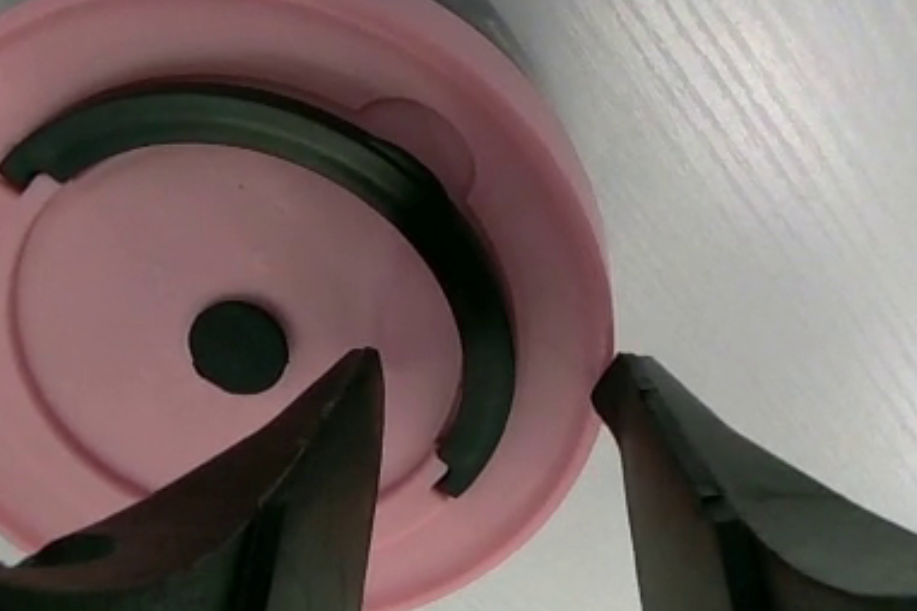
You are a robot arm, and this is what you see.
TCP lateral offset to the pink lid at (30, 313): left by 0.077m
